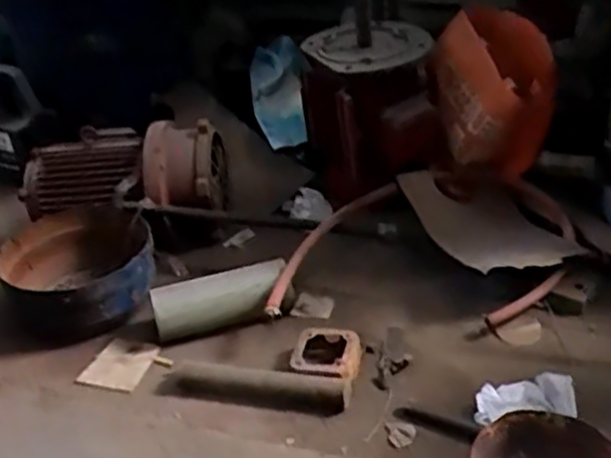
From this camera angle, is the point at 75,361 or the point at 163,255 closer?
the point at 75,361

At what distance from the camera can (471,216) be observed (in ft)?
4.50

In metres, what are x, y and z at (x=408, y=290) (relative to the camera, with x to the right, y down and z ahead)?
(0.176, 0.105, 1.318)

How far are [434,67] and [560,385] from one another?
0.65m

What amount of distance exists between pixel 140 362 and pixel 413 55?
2.389 ft

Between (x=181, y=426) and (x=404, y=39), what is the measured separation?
0.78m

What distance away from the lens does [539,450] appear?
3.199 ft

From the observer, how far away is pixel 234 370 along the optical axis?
1.17 m

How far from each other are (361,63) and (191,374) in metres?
0.63

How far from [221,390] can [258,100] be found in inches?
32.80

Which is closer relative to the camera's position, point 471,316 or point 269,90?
point 471,316

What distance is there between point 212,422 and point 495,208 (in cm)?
63.6

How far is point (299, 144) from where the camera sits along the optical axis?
1.72 m

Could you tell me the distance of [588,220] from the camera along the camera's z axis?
1.41 metres

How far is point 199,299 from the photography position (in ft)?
4.26

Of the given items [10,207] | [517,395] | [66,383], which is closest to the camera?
[517,395]

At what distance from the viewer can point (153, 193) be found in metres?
1.48

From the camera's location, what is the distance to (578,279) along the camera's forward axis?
1253 mm

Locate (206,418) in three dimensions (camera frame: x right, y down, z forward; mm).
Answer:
(-148, 286, 1152)

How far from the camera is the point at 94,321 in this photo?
1.33 m

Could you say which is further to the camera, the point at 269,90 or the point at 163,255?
the point at 269,90

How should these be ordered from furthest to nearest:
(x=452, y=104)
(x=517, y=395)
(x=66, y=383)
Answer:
(x=452, y=104)
(x=66, y=383)
(x=517, y=395)

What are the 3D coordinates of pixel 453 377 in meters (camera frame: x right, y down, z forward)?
(0.225, 0.227, 1.168)
